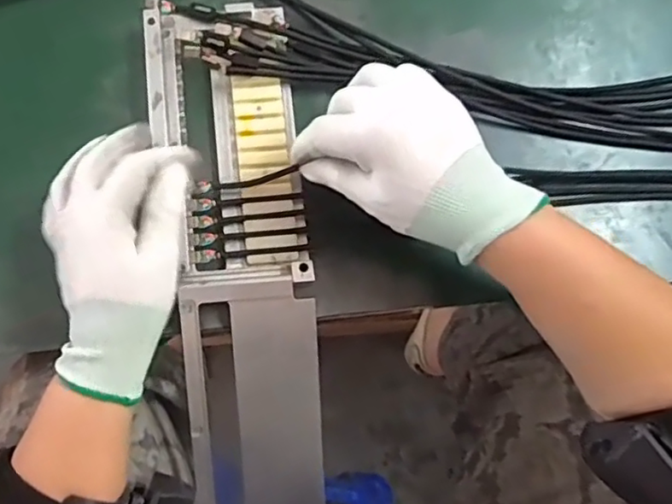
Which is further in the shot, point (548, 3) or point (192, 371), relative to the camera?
point (548, 3)

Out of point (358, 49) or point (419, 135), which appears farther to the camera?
point (358, 49)

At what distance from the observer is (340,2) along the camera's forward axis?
17.64 inches

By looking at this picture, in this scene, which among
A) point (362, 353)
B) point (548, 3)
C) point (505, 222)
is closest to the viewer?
point (505, 222)

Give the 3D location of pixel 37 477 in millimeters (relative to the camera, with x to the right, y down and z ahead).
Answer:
(-160, 121, 298)

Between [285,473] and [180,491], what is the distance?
0.281ft

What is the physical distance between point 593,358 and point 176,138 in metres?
0.288

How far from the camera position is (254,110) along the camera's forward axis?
1.360 feet

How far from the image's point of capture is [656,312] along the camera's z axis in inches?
13.95

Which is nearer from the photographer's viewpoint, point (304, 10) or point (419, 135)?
point (419, 135)

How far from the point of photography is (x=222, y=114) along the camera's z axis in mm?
415

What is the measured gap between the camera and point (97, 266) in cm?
31.8

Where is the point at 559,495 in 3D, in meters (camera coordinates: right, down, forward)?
(0.145, 0.162, 0.423)

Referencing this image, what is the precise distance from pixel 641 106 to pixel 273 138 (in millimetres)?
260

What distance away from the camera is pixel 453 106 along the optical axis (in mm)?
371

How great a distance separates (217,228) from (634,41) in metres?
0.330

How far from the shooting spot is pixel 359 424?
116.4 cm

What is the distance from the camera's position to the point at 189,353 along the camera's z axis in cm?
38.0

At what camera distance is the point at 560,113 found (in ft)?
1.480

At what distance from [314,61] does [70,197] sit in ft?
0.647

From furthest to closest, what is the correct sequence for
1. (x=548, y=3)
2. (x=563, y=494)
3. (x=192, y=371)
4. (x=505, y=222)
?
(x=548, y=3) → (x=563, y=494) → (x=192, y=371) → (x=505, y=222)

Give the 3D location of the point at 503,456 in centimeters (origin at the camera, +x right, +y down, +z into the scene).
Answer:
(11.9, 15.1, 46.2)

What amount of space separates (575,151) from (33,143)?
37.4 centimetres
